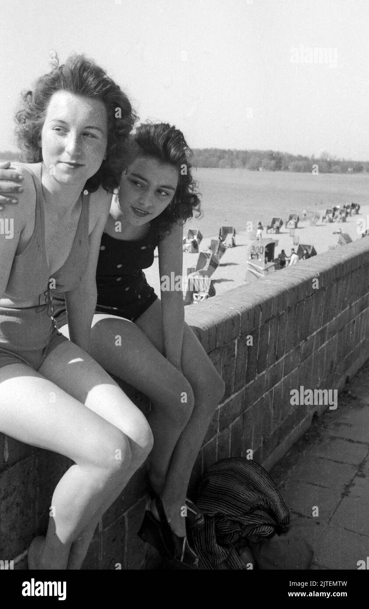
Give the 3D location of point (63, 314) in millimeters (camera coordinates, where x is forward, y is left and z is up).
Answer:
(2650, 510, -41)

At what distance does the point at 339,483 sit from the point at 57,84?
3.02 metres

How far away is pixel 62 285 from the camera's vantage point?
2258mm

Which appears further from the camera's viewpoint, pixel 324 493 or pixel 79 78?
pixel 324 493

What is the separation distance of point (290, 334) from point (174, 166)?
187 cm

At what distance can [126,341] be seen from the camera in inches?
101

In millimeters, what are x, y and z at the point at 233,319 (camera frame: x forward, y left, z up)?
(3285, -257, -77)

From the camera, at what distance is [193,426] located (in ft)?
8.88

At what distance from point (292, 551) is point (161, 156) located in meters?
2.03

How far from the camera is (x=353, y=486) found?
13.1ft

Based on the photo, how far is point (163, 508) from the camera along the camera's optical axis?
2629 millimetres

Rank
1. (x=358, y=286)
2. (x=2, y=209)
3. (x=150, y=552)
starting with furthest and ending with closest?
(x=358, y=286)
(x=150, y=552)
(x=2, y=209)

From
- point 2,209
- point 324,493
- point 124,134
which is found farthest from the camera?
point 324,493

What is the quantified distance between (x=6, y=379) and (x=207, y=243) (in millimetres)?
31808

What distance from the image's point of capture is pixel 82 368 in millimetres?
2100

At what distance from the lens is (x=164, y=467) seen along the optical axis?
8.79ft

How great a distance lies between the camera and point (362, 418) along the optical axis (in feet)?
16.7

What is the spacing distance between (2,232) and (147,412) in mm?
1143

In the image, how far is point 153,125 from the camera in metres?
2.66

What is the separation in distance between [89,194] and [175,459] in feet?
3.84

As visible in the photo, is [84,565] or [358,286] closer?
[84,565]

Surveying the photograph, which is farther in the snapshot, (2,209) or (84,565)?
(84,565)

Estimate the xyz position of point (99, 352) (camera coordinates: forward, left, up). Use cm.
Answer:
(251, 34, -19)
